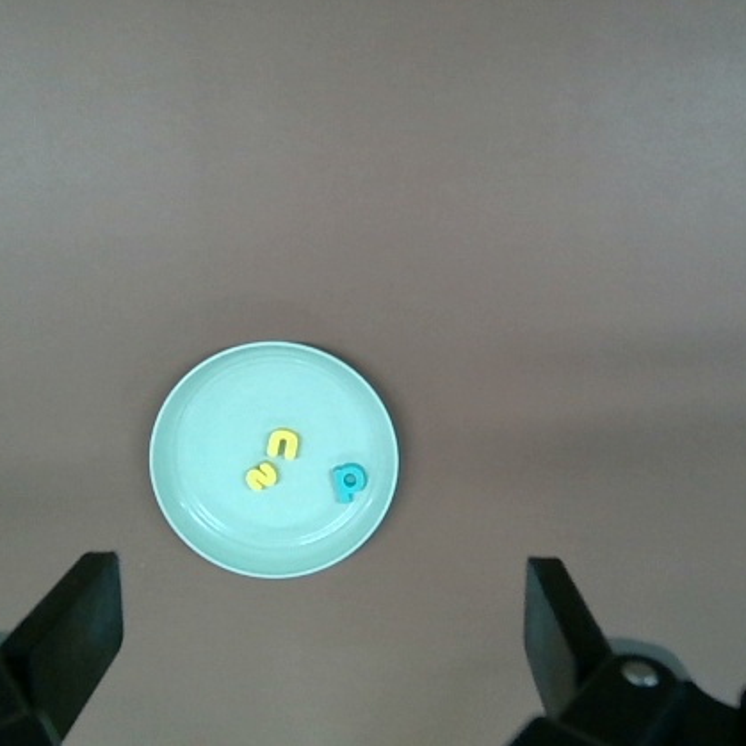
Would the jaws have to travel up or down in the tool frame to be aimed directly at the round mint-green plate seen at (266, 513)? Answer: Down
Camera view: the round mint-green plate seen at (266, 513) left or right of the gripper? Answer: left
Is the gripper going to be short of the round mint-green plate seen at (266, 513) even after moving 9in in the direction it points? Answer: Yes
